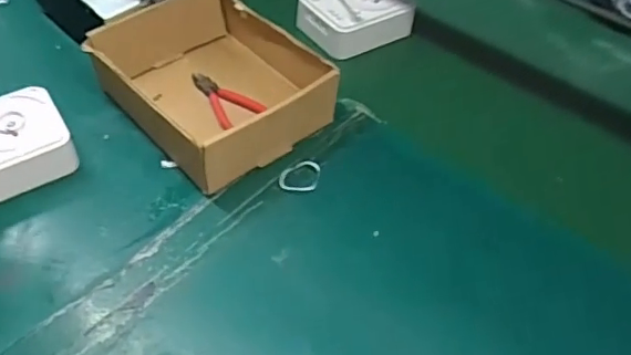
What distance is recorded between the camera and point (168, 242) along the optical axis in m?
0.56

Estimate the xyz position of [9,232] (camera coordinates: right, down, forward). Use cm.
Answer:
(-28.4, 5.1, 56.2)

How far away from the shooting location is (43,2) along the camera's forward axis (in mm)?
765

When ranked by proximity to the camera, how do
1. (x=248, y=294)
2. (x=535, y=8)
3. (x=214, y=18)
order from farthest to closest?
(x=535, y=8) > (x=214, y=18) > (x=248, y=294)

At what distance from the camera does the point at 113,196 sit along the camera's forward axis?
0.59m

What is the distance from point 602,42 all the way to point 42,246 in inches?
31.76

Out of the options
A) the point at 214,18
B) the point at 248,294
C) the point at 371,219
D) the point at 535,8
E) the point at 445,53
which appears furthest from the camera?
the point at 535,8

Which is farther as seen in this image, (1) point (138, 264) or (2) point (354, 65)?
(2) point (354, 65)

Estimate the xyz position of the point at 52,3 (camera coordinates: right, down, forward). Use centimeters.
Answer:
(-33.3, -22.0, 76.6)

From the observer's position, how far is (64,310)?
1.674ft

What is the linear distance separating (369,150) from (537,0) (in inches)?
20.62

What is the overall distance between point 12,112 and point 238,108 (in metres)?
0.23

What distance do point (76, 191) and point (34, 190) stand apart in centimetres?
4.1

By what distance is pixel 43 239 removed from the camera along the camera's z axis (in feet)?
1.83

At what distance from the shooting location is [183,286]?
531 mm

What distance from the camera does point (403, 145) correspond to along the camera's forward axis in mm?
656

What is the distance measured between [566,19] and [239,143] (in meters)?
0.63

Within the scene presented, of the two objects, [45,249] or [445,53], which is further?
[445,53]

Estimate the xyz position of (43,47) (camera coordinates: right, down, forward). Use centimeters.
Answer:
(-32.6, -15.7, 72.6)

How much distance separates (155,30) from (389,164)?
32.3 cm

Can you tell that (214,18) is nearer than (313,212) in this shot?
No

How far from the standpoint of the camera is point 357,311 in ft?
1.74

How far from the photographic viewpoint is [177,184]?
602 millimetres
